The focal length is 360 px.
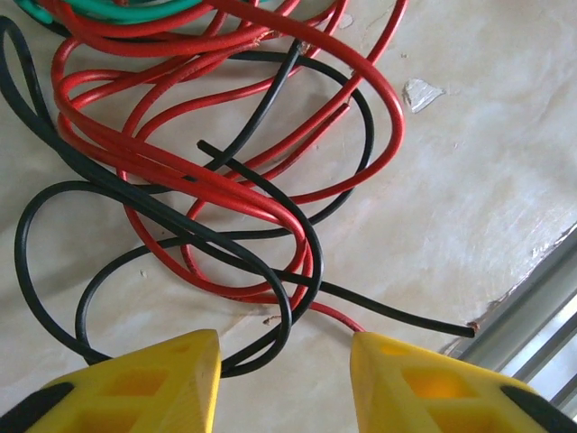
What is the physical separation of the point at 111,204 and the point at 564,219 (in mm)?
199

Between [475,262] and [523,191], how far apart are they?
3.9 centimetres

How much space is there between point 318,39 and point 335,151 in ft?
0.214

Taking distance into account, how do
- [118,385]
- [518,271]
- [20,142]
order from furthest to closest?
[518,271]
[20,142]
[118,385]

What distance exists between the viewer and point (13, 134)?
112mm

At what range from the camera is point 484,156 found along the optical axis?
0.153 m

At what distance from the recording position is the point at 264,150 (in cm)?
13.1

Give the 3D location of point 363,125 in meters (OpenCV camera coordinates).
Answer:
(0.032, -0.037, 0.138)

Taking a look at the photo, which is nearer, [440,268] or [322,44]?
[322,44]

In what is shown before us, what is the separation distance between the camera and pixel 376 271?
0.488 feet

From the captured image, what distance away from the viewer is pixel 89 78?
0.357 feet

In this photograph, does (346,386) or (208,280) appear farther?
(346,386)

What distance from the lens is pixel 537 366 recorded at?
0.584 ft

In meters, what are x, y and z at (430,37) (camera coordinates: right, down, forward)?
(0.059, -0.072, 0.140)

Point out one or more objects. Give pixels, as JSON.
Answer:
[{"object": "cables", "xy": [207, 186]}]

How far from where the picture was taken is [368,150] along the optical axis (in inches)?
5.33

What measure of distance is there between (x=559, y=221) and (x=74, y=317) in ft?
0.698

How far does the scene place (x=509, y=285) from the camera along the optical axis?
166mm
